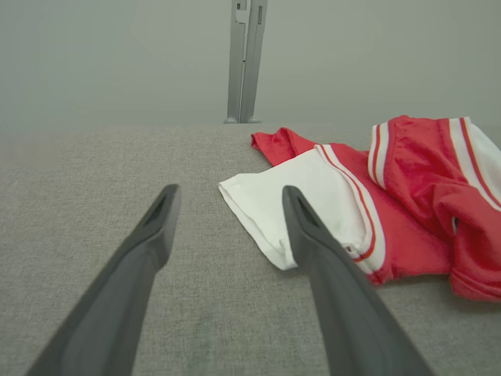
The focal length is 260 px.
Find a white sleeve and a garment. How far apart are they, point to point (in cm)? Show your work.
White sleeve: pixel (252, 189), depth ≈ 23.9 cm
Garment: pixel (396, 251), depth ≈ 16.9 cm
Difference in the image plane ≈ 9.7 cm
Depth difference = 23.9 − 16.9 = 7.0 cm
Straight-line distance = √(difference in the image plane² + depth difference²) = √(9.7² + 7.0²) = 12.0 cm
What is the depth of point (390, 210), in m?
0.205
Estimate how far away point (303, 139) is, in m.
0.309
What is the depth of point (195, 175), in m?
0.265
